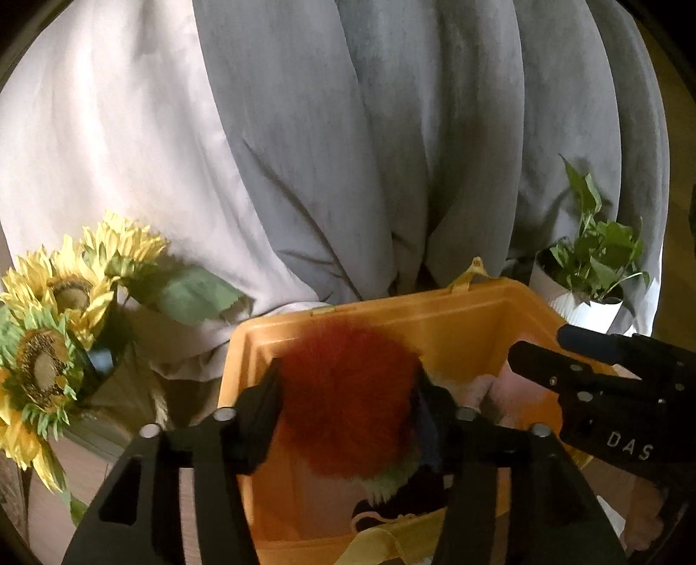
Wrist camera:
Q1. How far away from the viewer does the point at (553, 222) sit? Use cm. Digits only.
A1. 30.9

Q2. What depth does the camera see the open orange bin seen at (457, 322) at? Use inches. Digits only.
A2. 9.7

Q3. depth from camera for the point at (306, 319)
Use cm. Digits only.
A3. 22.2

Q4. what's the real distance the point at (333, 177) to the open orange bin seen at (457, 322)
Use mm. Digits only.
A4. 183

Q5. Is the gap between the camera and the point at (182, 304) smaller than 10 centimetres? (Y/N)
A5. N.

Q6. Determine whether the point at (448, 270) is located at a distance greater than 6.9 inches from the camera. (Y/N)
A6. Y.

